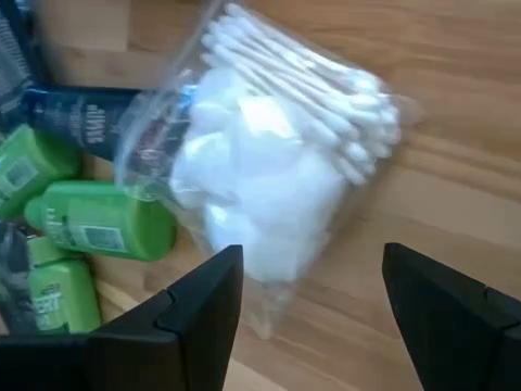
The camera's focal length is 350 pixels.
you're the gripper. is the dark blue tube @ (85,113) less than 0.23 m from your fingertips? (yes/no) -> yes
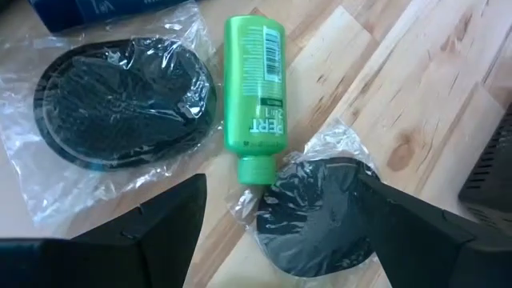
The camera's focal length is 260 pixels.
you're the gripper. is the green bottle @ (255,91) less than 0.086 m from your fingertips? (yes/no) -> yes
